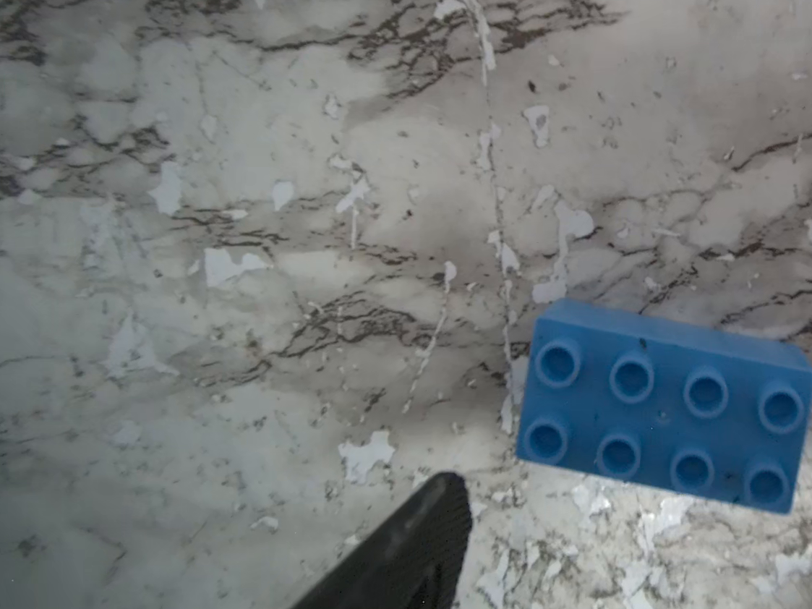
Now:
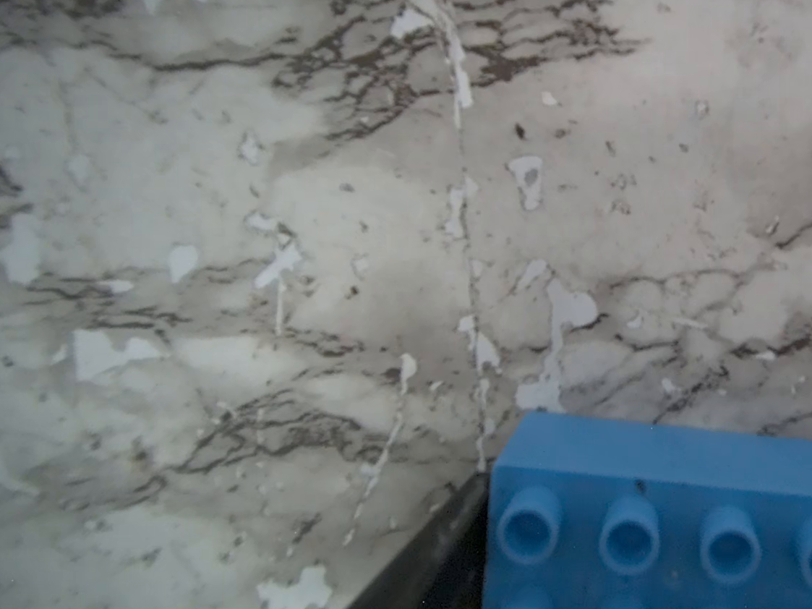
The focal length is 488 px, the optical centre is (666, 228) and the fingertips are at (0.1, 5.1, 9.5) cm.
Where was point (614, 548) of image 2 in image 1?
[619, 383]
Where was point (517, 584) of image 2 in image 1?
[546, 405]
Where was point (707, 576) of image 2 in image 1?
[688, 410]
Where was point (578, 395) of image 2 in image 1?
[580, 291]
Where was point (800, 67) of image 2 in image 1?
[746, 28]
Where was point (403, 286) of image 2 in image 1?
[445, 209]
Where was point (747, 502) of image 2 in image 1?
[719, 364]
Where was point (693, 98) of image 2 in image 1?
[663, 55]
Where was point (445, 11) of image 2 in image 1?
out of view
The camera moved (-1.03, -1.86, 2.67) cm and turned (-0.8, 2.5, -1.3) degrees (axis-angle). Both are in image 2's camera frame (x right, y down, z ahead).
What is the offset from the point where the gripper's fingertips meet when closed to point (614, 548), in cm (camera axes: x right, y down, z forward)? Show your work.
Same point in image 1: (619, 383)
Lens distortion: small
Without the rotation = (619, 383) rotated by (0.8, -2.5, 1.3) degrees = (594, 375)
Parallax in y = 375 − 548 = -173 px
Pixels from centre = 375 − 228 = 147 px
Depth = (focal length × move down − pixels from centre × move ahead) / parallax = (488 × (-1.86) − 147 × 2.67) / (-173) = (-907.68 − 392.49) / (-173) = -1300.17 / (-173) = 7.5 cm
Right of the camera ≈ -0.8 cm
Down from the camera ≈ 4.6 cm
Offset = (right, down, depth) − fingertips = (-0.8, 4.6, 7.5) − (0.1, 5.1, 9.5) = (-0.9, -0.5, -2.0) cm
Would closing now pinch that exact spot? maybe
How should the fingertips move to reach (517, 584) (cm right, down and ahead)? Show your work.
Same point in image 1: (546, 405)
Lens distortion: small
Without the rotation = (546, 405) rotated by (0.8, -2.5, 1.3) degrees = (520, 396)
Parallax in y = 396 − 584 = -188 px
Pixels from centre = 396 − 228 = 168 px
Depth = (focal length × move down − pixels from centre × move ahead) / parallax = (488 × (-1.86) − 168 × 2.67) / (-188) = (-907.68 − 448.56) / (-188) = -1356.24 / (-188) = 7.2 cm
Right of the camera ≈ -2.2 cm
Down from the camera ≈ 4.9 cm
Offset = (right, down, depth) − fingertips = (-2.2, 4.9, 7.2) − (0.1, 5.1, 9.5) = (-2.3, -0.2, -2.3) cm
Would closing now pinch that exact spot? maybe
